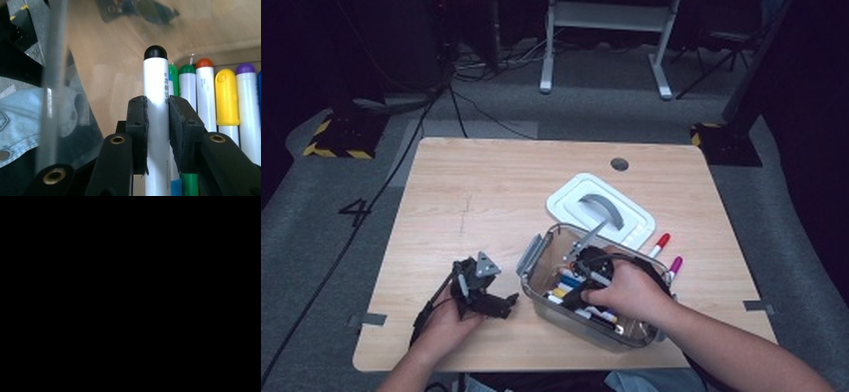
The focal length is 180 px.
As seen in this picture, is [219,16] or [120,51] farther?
[120,51]

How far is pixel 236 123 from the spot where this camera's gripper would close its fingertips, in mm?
71

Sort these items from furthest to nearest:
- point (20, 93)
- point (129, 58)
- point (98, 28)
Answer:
point (20, 93) > point (98, 28) > point (129, 58)

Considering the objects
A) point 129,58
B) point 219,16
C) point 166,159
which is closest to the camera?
point 166,159

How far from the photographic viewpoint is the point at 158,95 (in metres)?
0.09

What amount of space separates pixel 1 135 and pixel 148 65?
0.814ft

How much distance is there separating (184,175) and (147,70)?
88 millimetres

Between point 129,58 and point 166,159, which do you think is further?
point 129,58

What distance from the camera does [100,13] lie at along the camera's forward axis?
22.7cm

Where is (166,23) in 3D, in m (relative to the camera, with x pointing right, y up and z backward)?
(0.040, 0.081, -0.190)

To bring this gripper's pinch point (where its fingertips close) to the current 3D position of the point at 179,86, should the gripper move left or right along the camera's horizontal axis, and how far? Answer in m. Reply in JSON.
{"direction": "right", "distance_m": 0.028}

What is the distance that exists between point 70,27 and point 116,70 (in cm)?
9.8

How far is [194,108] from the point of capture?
0.15 meters

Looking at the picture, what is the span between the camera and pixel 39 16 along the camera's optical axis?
3.868 feet

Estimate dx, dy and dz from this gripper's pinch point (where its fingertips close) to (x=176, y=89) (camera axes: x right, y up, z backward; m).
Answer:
(0.026, 0.014, -0.046)

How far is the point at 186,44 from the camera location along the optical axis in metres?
0.18

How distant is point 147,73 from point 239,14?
13.4 cm

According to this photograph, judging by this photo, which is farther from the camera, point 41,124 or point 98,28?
point 41,124

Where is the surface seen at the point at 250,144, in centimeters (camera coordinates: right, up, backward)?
(9.1, -3.6, -12.8)

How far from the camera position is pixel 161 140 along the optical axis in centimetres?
8.6

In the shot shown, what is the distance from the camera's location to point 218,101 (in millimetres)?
141

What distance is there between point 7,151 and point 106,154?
22.7 centimetres

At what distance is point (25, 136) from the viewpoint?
25.0 centimetres

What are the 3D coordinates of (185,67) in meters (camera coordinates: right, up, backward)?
(0.050, 0.028, -0.157)

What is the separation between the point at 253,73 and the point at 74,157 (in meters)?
0.21

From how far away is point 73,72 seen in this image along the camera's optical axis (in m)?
0.23

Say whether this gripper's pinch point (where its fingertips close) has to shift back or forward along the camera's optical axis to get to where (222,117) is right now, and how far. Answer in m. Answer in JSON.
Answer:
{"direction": "forward", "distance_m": 0.025}
